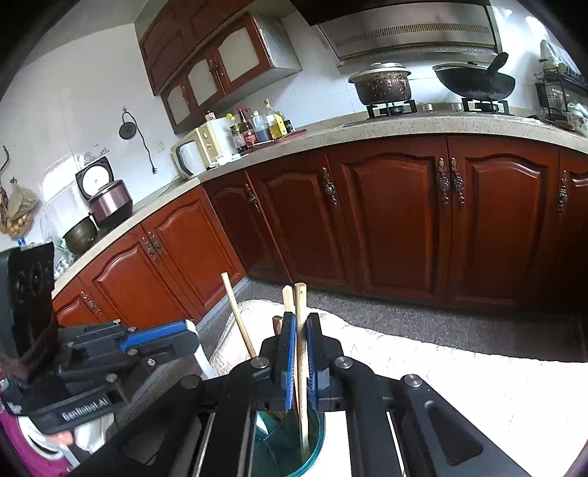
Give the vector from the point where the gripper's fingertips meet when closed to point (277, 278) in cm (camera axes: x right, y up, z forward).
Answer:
(-12.2, -7.7, 118.8)

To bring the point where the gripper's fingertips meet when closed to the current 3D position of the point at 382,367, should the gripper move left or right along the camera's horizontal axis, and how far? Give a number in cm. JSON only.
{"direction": "right", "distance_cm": 10.4}

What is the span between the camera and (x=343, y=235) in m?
0.88

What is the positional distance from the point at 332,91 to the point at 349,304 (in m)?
1.16

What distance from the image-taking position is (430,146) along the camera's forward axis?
49.7 centimetres

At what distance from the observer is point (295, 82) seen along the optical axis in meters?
1.03

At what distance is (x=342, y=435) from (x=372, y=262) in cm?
73.8

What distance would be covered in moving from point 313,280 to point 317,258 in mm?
158

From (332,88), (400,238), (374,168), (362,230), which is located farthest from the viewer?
(332,88)

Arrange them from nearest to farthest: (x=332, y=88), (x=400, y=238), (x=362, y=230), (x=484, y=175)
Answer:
(x=484, y=175) → (x=400, y=238) → (x=362, y=230) → (x=332, y=88)

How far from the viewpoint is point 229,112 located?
4.517 ft

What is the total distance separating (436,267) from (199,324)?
125.8 cm

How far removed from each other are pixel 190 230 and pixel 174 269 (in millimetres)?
227

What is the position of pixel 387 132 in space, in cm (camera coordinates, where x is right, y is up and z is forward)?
(25.4, 35.7, 52.9)

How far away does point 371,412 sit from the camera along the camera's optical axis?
2.11 inches

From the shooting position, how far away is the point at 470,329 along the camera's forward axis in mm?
703

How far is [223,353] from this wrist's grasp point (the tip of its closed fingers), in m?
0.30

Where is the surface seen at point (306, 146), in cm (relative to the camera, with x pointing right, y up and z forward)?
(2.8, 38.0, 69.8)

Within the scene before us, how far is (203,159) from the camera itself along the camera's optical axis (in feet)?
4.00

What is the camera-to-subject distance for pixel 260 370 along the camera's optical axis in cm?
7.4

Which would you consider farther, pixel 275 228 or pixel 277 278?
pixel 277 278

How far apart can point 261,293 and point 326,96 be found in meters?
1.24

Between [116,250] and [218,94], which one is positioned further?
[218,94]

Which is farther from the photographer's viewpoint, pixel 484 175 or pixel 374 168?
pixel 374 168

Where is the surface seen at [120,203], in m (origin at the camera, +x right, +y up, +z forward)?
(-0.888, 0.277, 0.848)

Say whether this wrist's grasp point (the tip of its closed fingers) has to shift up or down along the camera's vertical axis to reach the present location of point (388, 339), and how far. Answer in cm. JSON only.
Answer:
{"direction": "down", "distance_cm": 6.8}

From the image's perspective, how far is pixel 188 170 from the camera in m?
1.15
